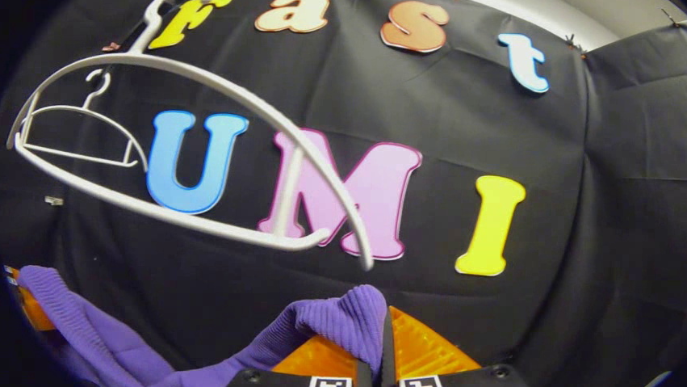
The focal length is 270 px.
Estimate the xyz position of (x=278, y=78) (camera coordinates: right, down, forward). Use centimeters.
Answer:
(-17.2, -32.8, 58.7)

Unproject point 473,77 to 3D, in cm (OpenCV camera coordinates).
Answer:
(34.8, -36.5, 57.7)

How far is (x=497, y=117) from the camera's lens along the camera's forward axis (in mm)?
572

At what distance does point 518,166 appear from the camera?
1.855 ft

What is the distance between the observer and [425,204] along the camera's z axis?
1.835 feet

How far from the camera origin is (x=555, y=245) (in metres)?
0.55

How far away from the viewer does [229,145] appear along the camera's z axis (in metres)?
0.57

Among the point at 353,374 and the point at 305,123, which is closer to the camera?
the point at 353,374

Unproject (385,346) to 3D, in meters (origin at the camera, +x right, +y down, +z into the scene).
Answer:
(0.015, 0.072, 0.090)

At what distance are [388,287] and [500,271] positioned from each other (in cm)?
29.9

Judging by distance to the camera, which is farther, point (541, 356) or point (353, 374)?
point (541, 356)

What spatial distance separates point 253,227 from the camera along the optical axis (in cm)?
55.5

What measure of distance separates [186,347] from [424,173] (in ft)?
2.85

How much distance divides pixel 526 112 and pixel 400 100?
383 millimetres

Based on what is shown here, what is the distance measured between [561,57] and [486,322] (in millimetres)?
1081

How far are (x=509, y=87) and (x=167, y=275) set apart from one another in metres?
1.12

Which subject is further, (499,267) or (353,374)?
(499,267)

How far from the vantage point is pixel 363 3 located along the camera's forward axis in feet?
1.98

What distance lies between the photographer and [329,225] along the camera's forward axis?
1.793 ft

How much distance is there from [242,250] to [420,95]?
59.6cm

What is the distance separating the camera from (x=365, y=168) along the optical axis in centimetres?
56.3
